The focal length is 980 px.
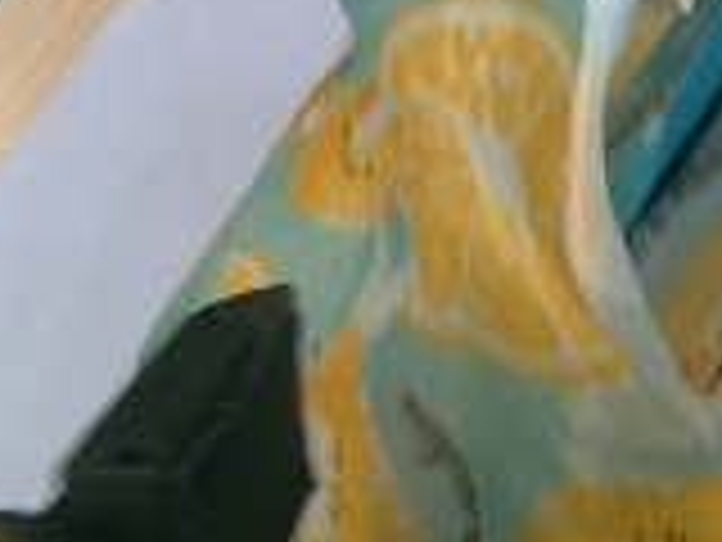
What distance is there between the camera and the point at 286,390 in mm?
88

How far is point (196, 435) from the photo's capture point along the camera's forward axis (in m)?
0.073

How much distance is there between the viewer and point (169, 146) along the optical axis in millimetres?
418

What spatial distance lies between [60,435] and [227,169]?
0.122 meters

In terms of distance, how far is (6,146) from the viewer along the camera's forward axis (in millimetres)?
436

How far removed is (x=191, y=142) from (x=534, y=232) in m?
0.324

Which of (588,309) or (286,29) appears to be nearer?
(588,309)

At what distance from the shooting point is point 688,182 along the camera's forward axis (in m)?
0.144

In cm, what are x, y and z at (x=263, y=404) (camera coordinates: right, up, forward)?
(-0.8, -1.1, 8.2)

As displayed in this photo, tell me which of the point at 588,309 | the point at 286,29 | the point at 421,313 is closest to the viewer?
the point at 588,309

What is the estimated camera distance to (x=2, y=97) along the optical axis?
1.477 ft

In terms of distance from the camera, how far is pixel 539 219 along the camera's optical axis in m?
0.110

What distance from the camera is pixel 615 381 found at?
0.108m

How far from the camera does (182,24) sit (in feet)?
1.470

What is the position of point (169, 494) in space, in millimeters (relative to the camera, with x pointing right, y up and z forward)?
(-12, -15, 67)

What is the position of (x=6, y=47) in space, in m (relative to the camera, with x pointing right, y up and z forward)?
(-0.157, 0.100, 0.465)

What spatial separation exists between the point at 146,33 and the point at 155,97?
3.6 centimetres

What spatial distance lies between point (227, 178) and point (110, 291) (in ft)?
0.210

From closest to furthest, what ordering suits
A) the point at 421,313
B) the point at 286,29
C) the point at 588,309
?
1. the point at 588,309
2. the point at 421,313
3. the point at 286,29

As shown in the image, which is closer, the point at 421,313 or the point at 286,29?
the point at 421,313

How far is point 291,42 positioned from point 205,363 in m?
0.370
